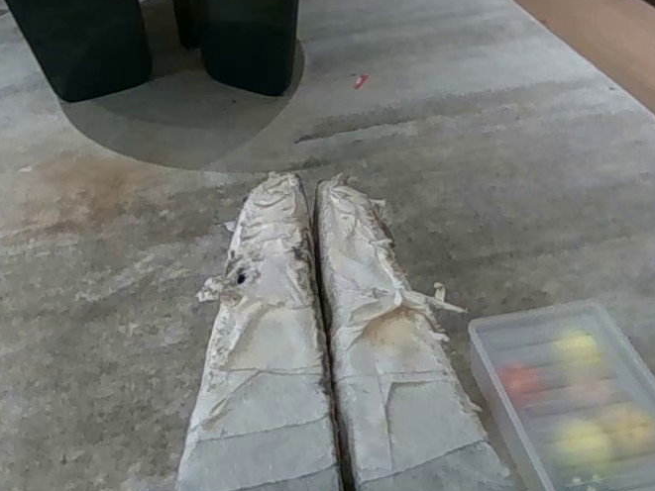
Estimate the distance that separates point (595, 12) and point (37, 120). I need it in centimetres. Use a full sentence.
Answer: The distance of point (595, 12) from point (37, 120) is about 141.6 centimetres.
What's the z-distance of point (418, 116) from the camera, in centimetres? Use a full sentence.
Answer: The distance from the camera to point (418, 116) is 137.2 centimetres.
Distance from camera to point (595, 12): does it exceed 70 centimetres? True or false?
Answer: true
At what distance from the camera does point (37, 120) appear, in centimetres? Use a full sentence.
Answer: The estimated depth of point (37, 120) from the camera is 141.4 centimetres.
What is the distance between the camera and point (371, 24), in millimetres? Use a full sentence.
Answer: Measured from the camera, point (371, 24) is 1710 millimetres away.
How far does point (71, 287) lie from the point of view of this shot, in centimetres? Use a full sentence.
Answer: The camera sees point (71, 287) at a depth of 102.4 centimetres.
